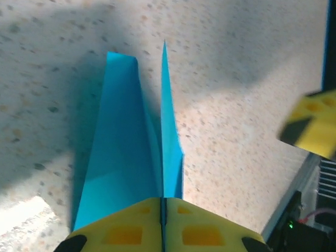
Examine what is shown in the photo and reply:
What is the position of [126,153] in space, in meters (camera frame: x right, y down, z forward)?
(-0.024, 0.016, 0.136)

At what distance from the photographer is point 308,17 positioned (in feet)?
1.271

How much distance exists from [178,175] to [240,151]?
4.24 inches

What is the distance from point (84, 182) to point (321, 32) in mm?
528

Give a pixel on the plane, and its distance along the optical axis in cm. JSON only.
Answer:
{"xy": [120, 154], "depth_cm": 13.3}

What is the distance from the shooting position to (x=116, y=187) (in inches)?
5.30

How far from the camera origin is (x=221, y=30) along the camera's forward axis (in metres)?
0.198

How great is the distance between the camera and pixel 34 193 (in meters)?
0.104

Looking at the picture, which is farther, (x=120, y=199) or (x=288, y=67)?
(x=288, y=67)

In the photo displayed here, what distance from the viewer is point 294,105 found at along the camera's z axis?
0.394 m

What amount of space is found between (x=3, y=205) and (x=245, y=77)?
22.6 cm

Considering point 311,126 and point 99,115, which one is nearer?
point 99,115

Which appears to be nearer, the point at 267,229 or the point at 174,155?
the point at 174,155

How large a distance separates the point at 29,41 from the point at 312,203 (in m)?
0.771

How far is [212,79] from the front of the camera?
0.200 m

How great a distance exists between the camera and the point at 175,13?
15.5 cm

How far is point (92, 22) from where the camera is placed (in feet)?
0.370

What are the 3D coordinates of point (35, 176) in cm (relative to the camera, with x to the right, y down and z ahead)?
(-5.9, 2.3, 10.3)
